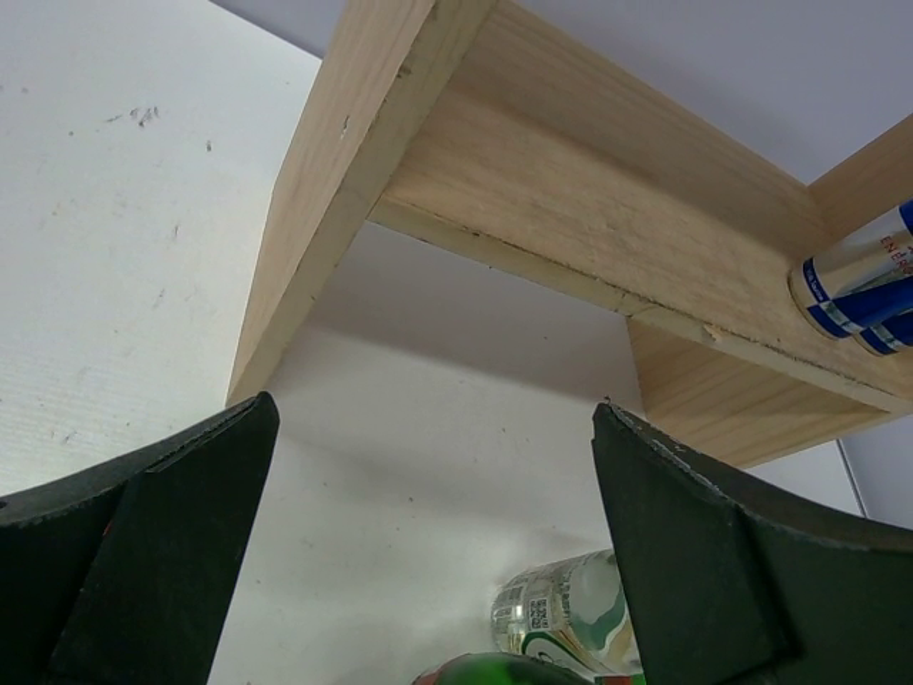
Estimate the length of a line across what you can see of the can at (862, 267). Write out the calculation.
Real size: about 5.0 cm
Edges: (845, 238), (891, 316)
Size in pixels = sqrt((891 - 845)^2 + (316 - 238)^2) = 91 px
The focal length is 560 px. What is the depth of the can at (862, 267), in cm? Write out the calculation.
Distance = focal length * real size / size in pixels = 560 * 5.0 / 91 = 30.8 cm
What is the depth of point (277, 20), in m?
0.531
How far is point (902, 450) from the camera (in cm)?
72.5
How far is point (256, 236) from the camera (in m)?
0.418
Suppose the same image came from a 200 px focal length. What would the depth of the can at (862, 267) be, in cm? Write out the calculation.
Distance = focal length * real size / size in pixels = 200 * 5.0 / 91 = 11.0 cm
